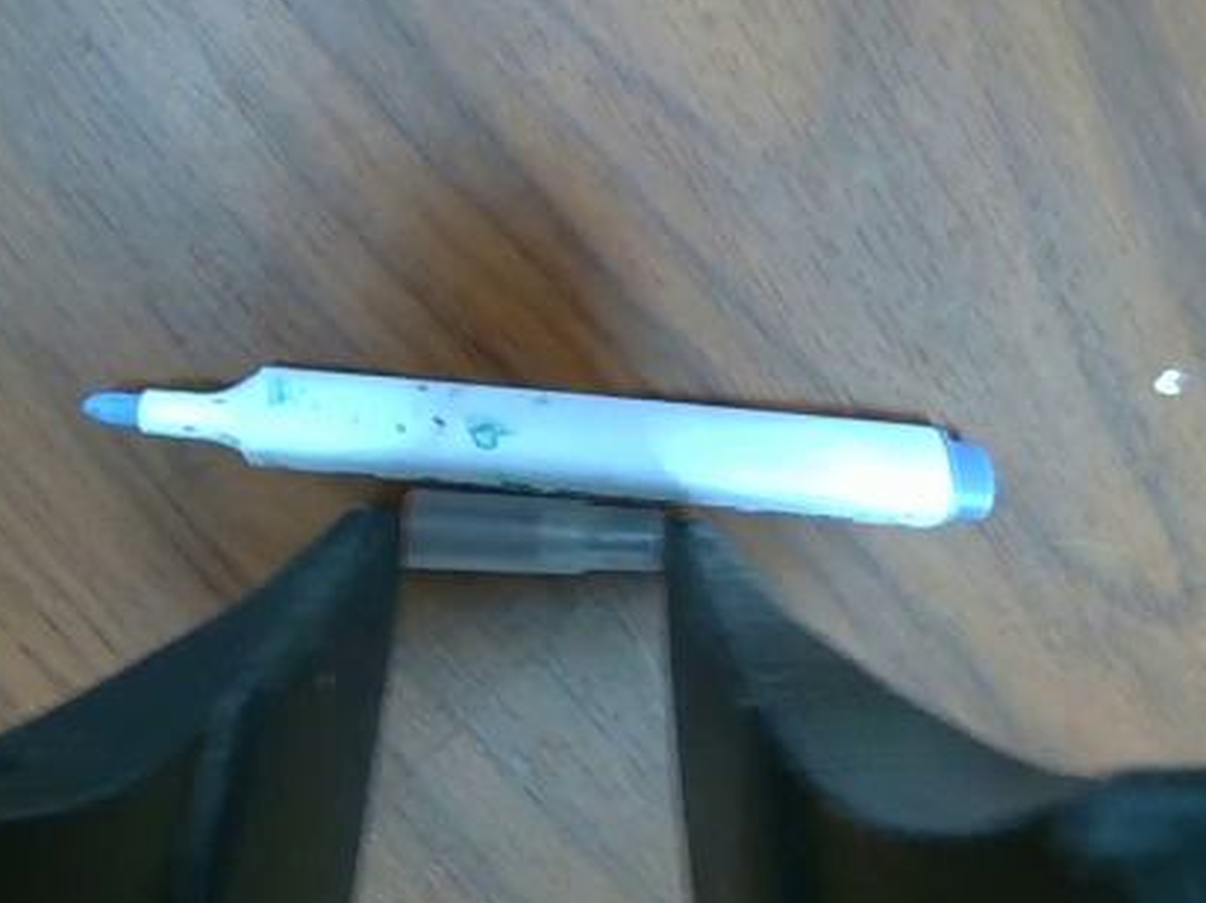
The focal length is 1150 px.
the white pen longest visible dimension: 11 centimeters
